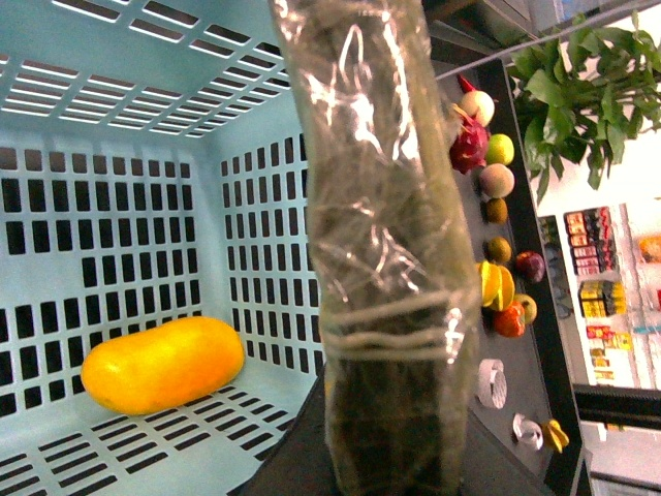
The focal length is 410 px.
**How wide does the hand have to open to take the yellow-orange mango? In centimeters, please. A rough figure will do. Digits only.**
6

**Quick one: depth of the basket? In centimeters, please. A rough figure will do. Digits only.**
30

**Tell me the distance from the camera to the yellow-orange mango. In centimeters, please. A rough figure will do. Digits only.**
28

